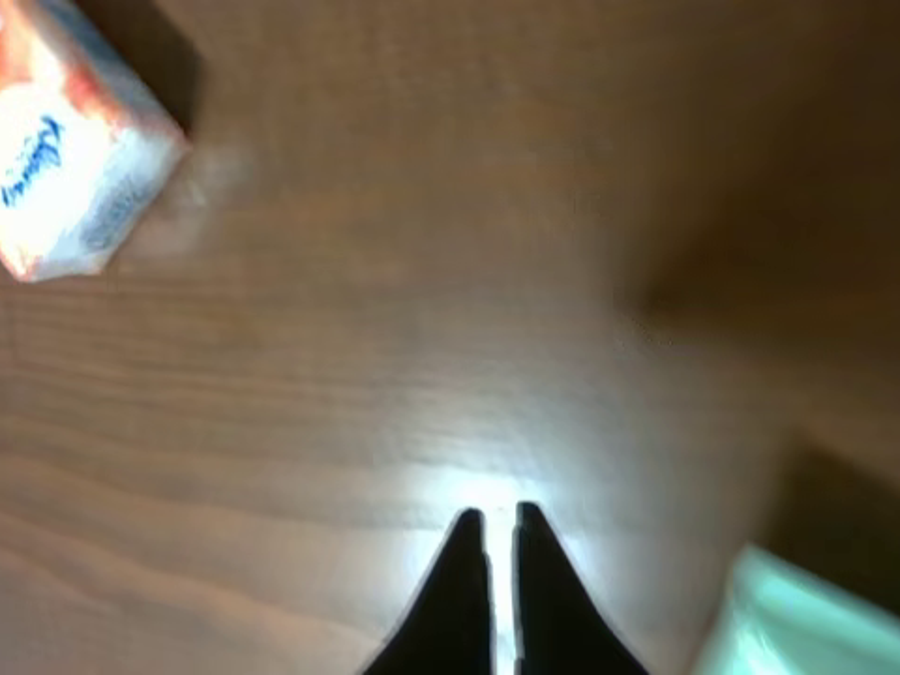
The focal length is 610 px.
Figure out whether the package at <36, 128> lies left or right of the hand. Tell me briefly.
From the hand's current position, the package at <36, 128> is to the left.
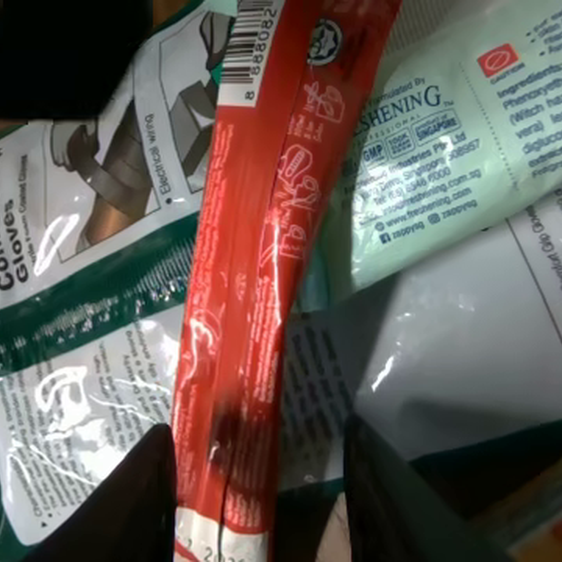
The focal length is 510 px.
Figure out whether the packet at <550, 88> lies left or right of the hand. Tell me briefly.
From the hand's current position, the packet at <550, 88> is to the right.
